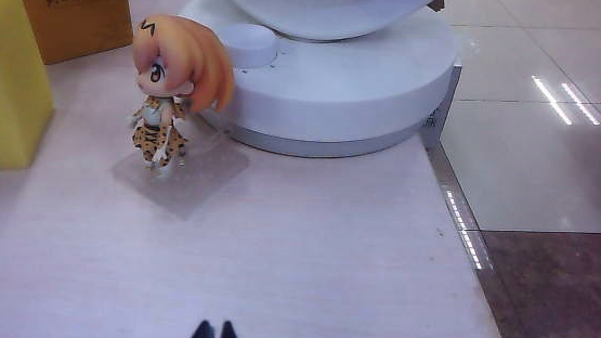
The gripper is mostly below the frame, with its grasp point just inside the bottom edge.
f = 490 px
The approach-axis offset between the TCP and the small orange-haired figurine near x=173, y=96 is 17.8 cm.
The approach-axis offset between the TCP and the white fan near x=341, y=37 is 26.2 cm.
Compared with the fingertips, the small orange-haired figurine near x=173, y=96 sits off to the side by 4.3 cm left.
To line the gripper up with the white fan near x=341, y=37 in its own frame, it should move 5.9 cm right and 3.9 cm down.
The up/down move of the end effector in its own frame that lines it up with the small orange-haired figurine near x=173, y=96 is 4.3 cm down.
